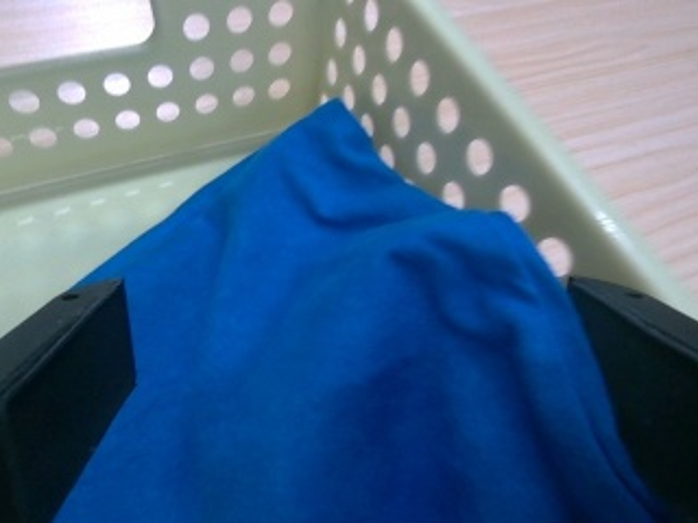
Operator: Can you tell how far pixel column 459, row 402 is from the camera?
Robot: around 9.6 cm
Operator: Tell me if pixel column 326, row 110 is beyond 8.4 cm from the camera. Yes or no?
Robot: yes
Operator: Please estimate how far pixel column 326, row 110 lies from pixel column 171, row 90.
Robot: around 5.8 cm
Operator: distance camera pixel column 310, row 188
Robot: around 14.6 cm
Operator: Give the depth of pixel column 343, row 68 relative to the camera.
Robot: around 16.6 cm
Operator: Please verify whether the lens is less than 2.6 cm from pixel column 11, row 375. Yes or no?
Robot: no
